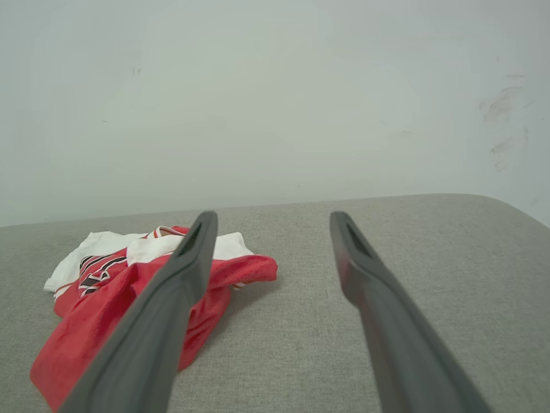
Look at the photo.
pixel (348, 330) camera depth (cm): 25
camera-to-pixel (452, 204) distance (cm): 45
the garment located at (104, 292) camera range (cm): 21
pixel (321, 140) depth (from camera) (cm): 61
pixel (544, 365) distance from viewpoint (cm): 21
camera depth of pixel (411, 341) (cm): 6
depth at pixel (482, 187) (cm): 64
